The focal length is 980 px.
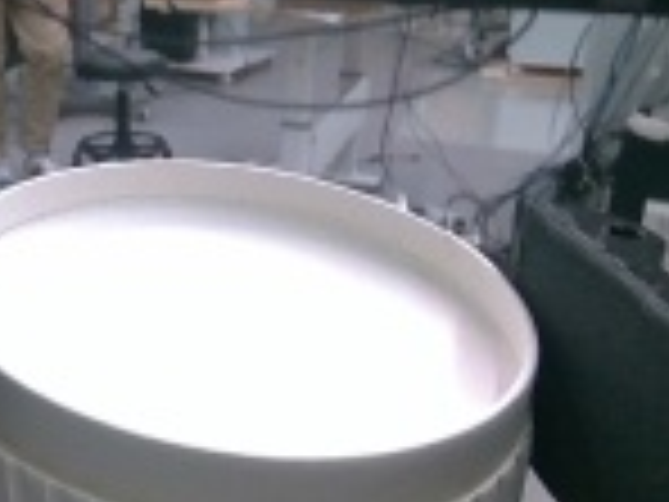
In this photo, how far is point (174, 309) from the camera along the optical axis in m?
0.093

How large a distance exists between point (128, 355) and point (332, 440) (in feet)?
0.063

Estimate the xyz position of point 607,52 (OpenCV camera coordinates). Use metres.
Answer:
(0.777, -0.586, 3.120)

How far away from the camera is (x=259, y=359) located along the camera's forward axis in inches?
3.51

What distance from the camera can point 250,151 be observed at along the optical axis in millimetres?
3517

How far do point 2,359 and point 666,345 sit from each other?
5.4 centimetres

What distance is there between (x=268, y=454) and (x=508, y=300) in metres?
0.036

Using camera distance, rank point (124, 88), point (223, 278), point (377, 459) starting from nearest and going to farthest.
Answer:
point (377, 459) → point (223, 278) → point (124, 88)

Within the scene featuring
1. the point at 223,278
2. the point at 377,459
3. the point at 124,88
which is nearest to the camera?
the point at 377,459

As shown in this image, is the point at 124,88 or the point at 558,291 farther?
the point at 124,88

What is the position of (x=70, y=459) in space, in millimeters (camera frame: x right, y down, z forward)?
(-21, 16, 75)

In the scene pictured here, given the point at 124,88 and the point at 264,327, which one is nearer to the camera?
the point at 264,327

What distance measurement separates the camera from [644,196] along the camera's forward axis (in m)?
2.932

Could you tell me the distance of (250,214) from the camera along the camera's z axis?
12.1cm

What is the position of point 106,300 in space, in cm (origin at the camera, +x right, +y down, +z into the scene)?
(-2.2, 0.5, 9.2)

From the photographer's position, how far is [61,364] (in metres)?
0.081

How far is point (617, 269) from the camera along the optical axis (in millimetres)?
95

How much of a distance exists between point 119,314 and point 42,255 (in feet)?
0.041

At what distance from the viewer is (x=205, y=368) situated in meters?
0.086

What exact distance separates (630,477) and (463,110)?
12.511 feet

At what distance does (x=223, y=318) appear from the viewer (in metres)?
0.094
